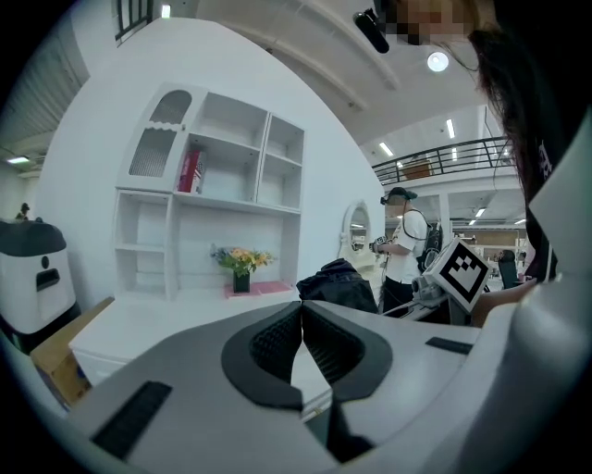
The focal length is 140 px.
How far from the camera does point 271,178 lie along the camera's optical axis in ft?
3.282

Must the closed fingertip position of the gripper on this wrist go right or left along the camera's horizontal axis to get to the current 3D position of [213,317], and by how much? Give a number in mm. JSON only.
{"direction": "left", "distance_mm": 363}

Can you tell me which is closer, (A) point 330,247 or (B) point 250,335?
(B) point 250,335

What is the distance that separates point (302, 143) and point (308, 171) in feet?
1.047

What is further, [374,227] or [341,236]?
[374,227]

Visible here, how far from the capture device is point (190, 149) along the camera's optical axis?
0.567m

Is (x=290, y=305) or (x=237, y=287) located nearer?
(x=290, y=305)

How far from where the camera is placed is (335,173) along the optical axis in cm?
141.3

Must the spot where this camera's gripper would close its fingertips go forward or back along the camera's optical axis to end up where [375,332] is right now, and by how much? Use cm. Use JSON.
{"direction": "back", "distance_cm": 5.2}

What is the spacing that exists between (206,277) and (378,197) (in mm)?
2435

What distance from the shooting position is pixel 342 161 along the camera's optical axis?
4.913 feet

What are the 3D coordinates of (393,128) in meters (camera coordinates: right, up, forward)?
(3.283, 3.707, 3.554)

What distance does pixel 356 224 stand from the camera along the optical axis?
1.649m

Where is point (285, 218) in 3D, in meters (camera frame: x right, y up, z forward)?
(-0.097, 0.123, 1.029)

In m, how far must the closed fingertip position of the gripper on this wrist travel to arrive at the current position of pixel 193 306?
0.697

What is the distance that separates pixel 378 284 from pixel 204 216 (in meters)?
1.478

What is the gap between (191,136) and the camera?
517 mm

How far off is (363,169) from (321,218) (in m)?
1.155

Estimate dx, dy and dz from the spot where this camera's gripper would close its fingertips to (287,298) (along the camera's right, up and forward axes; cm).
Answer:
(-7.3, -31.7, 66.4)

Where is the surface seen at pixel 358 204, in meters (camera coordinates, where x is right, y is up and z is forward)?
(0.721, 0.377, 1.582)

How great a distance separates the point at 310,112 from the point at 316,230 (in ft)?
4.223

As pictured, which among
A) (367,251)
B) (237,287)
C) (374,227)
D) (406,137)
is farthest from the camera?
(406,137)

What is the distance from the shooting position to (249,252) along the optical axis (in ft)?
2.208

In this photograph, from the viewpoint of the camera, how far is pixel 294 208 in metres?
0.852

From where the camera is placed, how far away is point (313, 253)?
4.094 ft

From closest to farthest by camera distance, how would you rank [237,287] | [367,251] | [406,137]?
[237,287] < [367,251] < [406,137]

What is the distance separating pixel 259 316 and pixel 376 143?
627.2 centimetres
